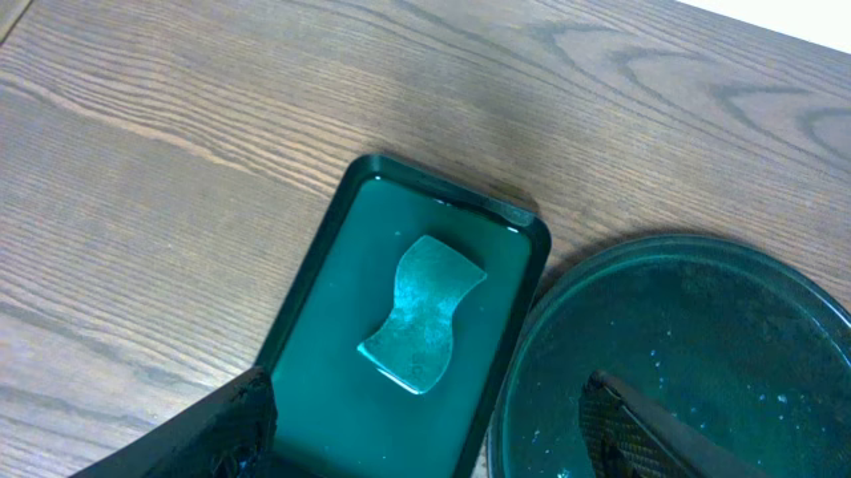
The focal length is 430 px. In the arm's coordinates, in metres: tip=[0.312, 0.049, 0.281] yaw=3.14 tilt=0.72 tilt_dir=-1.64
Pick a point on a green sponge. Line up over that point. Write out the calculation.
Green sponge: pixel (408, 347)
Where the gripper would land: (408, 365)
Offset right in the picture ≈ 0.001 m
Offset up in the picture ≈ 0.015 m
Picture right, in the arm's axes = (cos(yaw), sin(yaw)) = (cos(3.14), sin(3.14)) = (-1.000, 0.002)
Picture up, in the arm's axes = (-sin(yaw), cos(yaw)) = (-0.002, -1.000)
Move = offset right × picture right + offset up × picture up = 0.001 × (-1.000, 0.002) + 0.015 × (-0.002, -1.000) = (-0.001, -0.015) m
Goal = tip + move = (0.312, 0.049) + (-0.001, -0.015) = (0.311, 0.034) m
Length of the move = √((-0.001)² + (-0.015)²) = 0.015 m
Lined up before moving (within 0.02 m)? 0.015 < 0.02, so yes
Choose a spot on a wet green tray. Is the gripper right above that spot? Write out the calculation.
Wet green tray: pixel (362, 429)
Where the gripper would land: (408, 365)
Offset right in the picture ≈ -0.037 m
Offset up in the picture ≈ -0.052 m
Picture right, in the arm's axes = (cos(yaw), sin(yaw)) = (cos(3.14), sin(3.14)) = (-1.000, 0.002)
Picture up, in the arm's axes = (-sin(yaw), cos(yaw)) = (-0.002, -1.000)
Move = offset right × picture right + offset up × picture up = -0.037 × (-1.000, 0.002) + (-0.052) × (-0.002, -1.000) = (0.037, 0.052) m
Goal = tip + move = (0.312, 0.049) + (0.037, 0.052) = (0.349, 0.101) m
Length of the move = √(0.037² + 0.052²) = 0.064 m
Lined up (within 0.02 m)? 0.064 ≥ 0.02, so no
